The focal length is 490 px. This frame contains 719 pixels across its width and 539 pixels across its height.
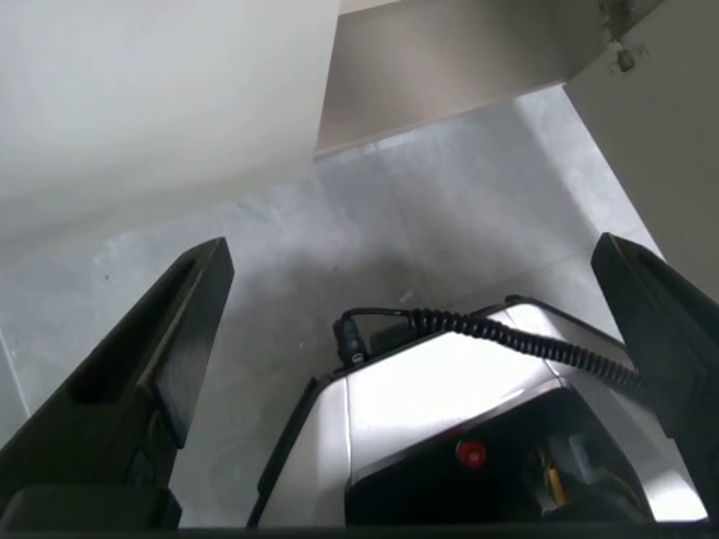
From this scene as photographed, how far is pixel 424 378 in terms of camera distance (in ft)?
1.51

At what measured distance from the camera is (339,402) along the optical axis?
45.0 cm

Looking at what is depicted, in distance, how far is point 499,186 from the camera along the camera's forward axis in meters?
0.76

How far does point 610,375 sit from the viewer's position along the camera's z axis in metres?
0.48

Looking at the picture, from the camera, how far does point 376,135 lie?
0.58 meters

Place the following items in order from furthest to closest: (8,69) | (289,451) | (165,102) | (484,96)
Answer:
1. (484,96)
2. (289,451)
3. (165,102)
4. (8,69)

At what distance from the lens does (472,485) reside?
466 mm

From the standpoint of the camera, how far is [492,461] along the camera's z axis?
1.542 feet

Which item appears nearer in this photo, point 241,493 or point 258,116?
point 258,116

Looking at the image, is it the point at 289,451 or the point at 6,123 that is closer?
the point at 6,123

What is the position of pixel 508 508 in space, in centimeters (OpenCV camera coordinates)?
(14.7, 23.6, 47.1)

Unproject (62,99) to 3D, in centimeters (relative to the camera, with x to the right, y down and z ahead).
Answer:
(-14.0, -8.0, 23.5)

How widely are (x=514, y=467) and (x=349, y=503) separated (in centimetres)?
16.6

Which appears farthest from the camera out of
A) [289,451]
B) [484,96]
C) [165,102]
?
[484,96]

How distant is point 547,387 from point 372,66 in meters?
0.41

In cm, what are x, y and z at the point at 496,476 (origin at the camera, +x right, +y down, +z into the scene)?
(13.5, 20.4, 47.1)

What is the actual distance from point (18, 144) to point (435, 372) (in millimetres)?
360

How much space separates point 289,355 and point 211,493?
205mm

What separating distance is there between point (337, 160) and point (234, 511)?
50.4cm

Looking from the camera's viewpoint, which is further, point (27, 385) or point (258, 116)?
point (27, 385)

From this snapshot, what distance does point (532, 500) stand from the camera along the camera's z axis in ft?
1.56

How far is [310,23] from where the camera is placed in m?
0.25

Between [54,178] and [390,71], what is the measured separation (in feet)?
1.29
